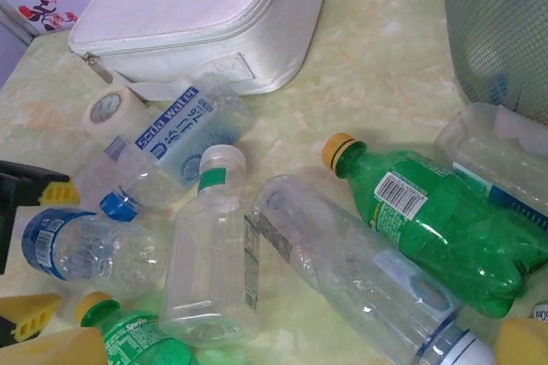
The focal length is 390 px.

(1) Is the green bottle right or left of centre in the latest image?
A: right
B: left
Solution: A
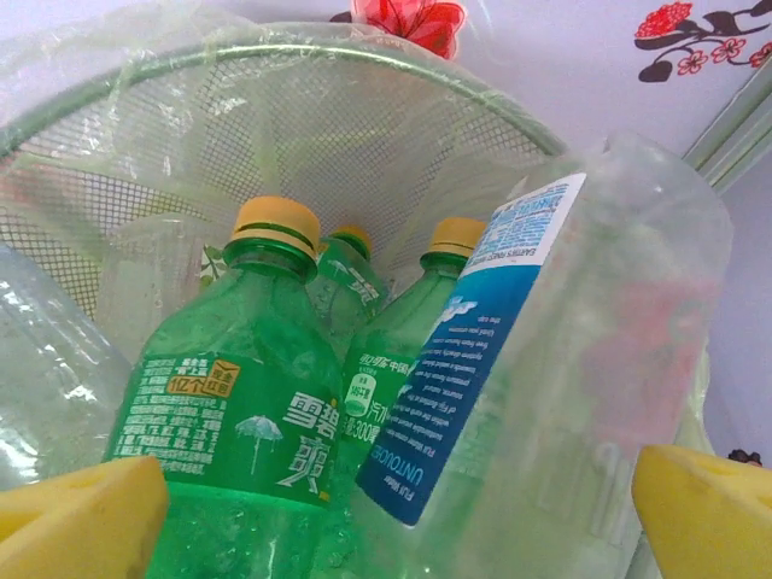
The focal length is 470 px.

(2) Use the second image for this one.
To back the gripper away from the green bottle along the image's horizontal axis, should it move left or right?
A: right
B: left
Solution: A
